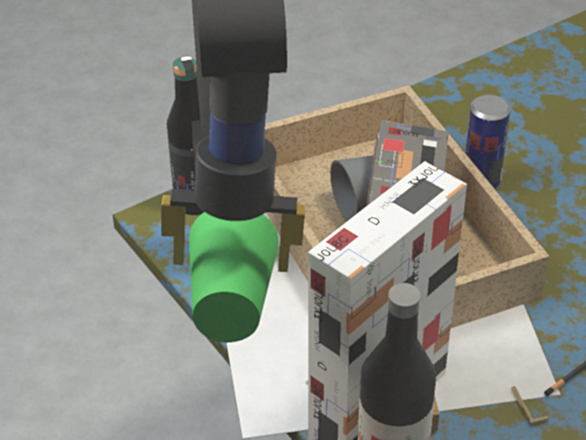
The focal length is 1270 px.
- what is distance of the hex key at (526, 409) to the camera
Reply in plain English.
- The hex key at (526, 409) sits about 1.47 m away.
- what is distance of the can at (488, 136) to the camera
Reply in plain English.
- That's 1.68 m.
- Please verify whether the lens is less than 0.7 m from the cup at (230, 275).
- No
